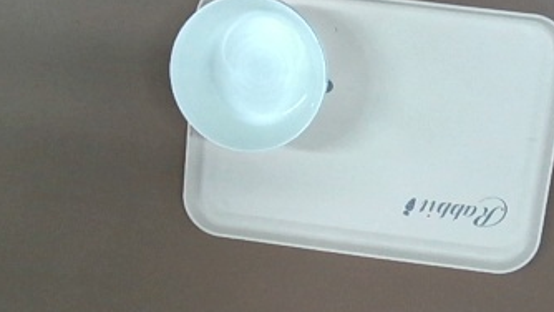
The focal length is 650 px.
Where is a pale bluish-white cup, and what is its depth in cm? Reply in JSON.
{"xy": [249, 82], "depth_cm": 52.8}
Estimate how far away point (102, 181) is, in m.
0.565
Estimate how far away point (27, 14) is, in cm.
54.6
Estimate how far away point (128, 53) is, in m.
0.546
